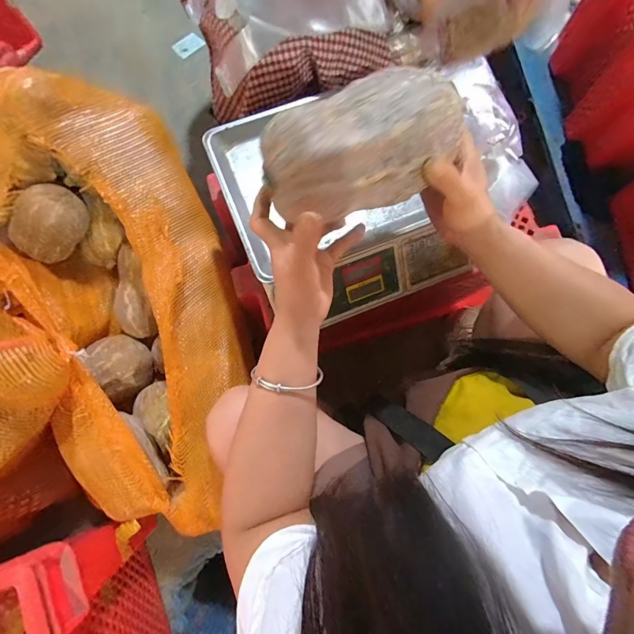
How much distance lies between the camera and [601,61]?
0.82 metres

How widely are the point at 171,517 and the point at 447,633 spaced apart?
37.8cm

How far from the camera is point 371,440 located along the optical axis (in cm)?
43.6

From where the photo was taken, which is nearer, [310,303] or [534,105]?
[310,303]

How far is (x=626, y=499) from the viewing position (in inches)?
7.97

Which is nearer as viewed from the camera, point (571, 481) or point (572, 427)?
point (571, 481)

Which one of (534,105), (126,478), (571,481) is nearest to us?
(571,481)

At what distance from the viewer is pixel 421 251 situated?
50.2 cm

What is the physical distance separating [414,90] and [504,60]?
95.9 centimetres

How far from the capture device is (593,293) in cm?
34.2

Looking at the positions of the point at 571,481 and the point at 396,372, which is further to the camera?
the point at 396,372

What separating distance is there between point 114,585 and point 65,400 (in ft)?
0.96

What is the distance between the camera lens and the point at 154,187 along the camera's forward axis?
0.60 metres

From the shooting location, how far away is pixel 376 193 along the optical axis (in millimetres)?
297

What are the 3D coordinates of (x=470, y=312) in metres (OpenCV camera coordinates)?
(0.372, -0.011, 0.813)

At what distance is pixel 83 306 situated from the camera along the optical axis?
0.63 m

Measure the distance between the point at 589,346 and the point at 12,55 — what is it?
1674 millimetres

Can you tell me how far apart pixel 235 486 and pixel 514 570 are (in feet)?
0.72

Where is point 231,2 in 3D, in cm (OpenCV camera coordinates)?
(-13.5, -49.3, 52.7)

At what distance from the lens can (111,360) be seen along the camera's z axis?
58.4 centimetres

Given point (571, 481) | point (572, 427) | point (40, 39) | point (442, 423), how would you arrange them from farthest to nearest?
1. point (40, 39)
2. point (442, 423)
3. point (572, 427)
4. point (571, 481)

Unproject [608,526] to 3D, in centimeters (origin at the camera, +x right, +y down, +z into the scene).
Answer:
(16.3, 11.7, 18.7)

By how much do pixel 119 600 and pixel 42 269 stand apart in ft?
1.84
